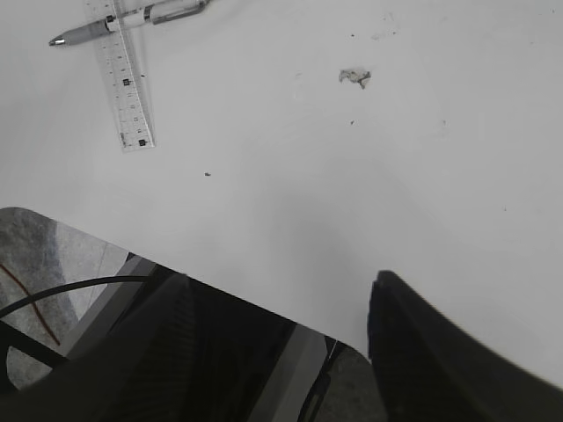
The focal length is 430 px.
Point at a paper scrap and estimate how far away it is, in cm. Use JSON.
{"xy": [354, 76], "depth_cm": 33.4}
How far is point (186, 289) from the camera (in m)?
0.108
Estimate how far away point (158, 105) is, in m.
0.359
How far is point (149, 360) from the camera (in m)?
0.084
